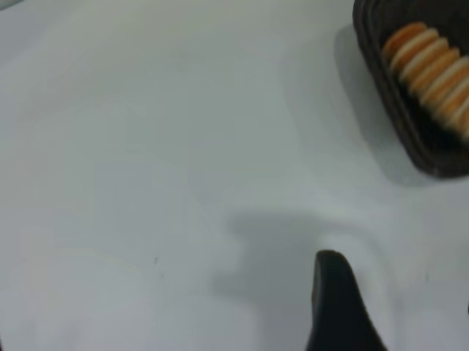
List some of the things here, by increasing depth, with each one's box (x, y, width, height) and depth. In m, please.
1. orange striped bread: [382, 22, 87, 119]; 0.447 m
2. black tray: [353, 0, 116, 178]; 0.485 m

